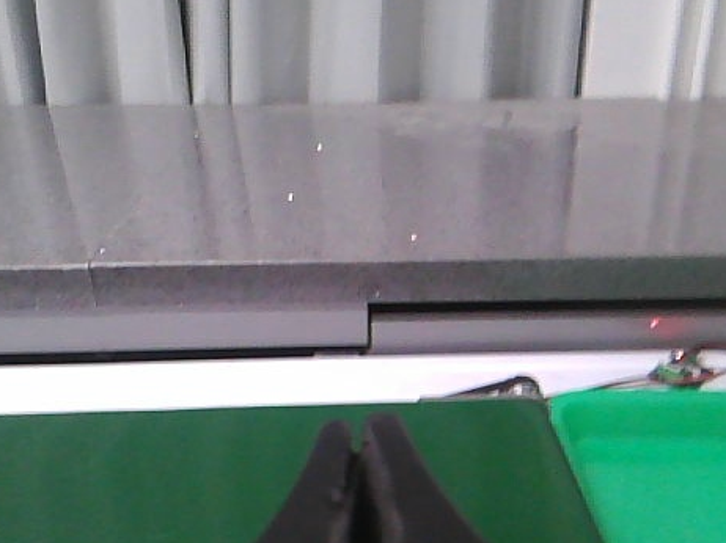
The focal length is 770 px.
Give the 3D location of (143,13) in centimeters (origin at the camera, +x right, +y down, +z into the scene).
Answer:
(-32.8, -38.7, 115.7)

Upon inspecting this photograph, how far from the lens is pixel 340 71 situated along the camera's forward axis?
123.2 cm

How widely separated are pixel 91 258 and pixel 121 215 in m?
0.100

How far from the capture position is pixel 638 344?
677 mm

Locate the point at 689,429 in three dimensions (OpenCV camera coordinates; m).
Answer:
(0.229, 0.111, 0.553)

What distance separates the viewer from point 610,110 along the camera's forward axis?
1.139 metres

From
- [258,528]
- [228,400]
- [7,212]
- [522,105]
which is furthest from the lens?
[522,105]

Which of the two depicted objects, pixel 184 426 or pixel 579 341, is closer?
pixel 184 426

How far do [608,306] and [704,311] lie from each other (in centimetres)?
8.1

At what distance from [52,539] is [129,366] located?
0.281 m

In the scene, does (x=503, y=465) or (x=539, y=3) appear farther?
(x=539, y=3)

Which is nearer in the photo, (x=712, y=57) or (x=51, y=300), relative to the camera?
(x=51, y=300)

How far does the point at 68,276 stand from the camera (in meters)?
0.620

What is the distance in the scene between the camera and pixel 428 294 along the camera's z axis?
636 millimetres

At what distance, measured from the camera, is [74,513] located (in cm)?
39.7

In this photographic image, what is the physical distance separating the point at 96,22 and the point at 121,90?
10.6 centimetres

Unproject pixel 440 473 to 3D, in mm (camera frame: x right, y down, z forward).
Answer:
(43, 110, 425)

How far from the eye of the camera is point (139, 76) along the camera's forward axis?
1201mm

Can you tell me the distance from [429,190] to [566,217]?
14.5 centimetres

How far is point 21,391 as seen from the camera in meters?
0.620

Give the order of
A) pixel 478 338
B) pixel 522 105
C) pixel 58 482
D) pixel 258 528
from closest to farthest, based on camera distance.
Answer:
pixel 258 528
pixel 58 482
pixel 478 338
pixel 522 105

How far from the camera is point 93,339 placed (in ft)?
2.155

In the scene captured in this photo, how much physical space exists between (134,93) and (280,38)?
0.805 feet
